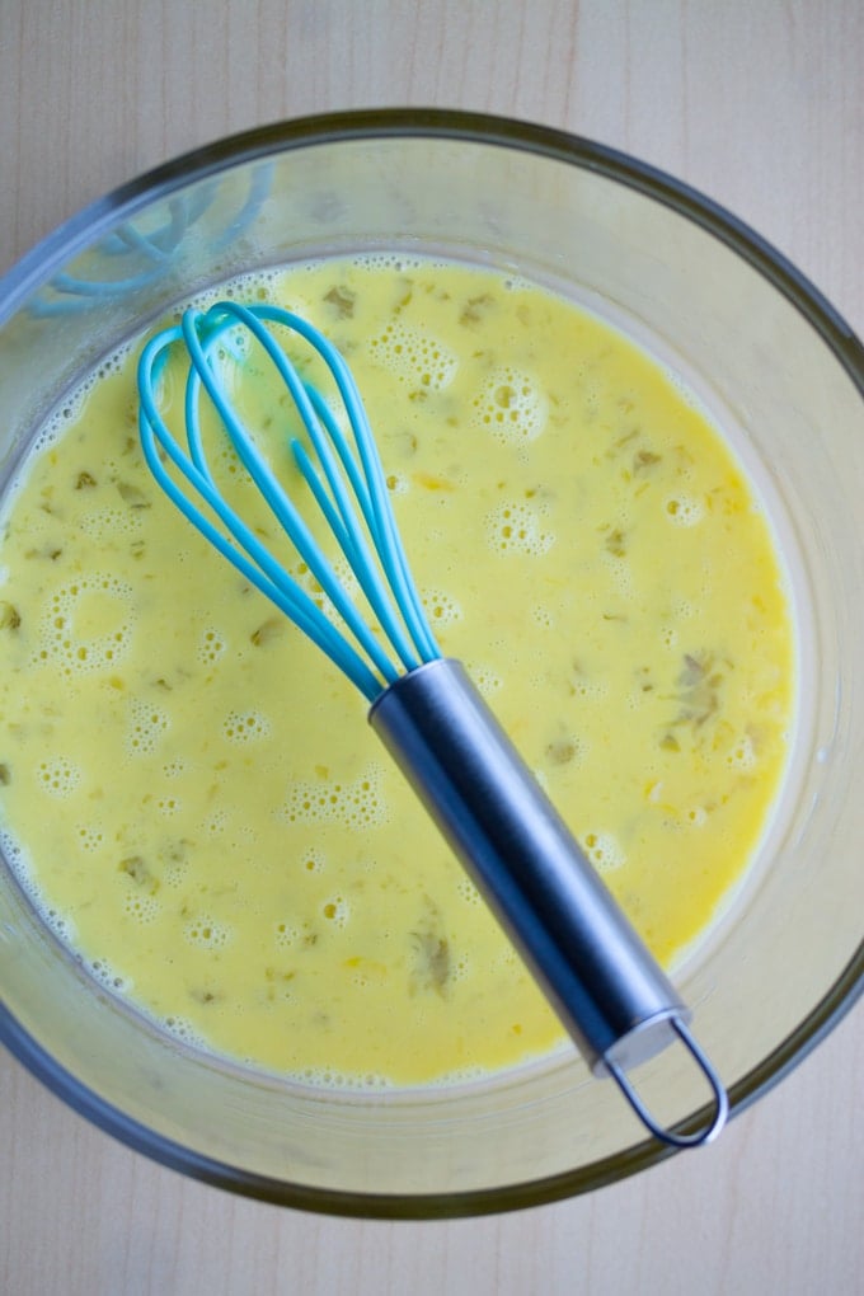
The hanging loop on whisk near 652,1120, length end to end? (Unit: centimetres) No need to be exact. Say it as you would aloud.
three centimetres
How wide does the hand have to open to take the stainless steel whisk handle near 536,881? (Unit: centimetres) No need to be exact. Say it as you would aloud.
two centimetres
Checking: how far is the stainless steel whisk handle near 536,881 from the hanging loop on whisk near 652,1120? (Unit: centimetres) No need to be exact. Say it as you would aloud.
six centimetres
